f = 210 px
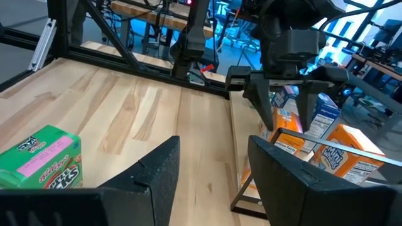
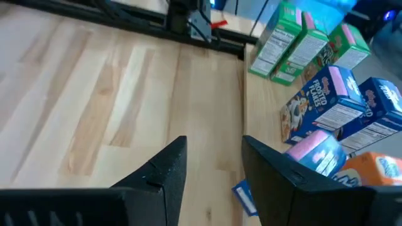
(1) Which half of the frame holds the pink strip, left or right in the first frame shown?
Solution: Left
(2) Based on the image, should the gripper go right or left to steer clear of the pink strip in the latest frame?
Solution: Left
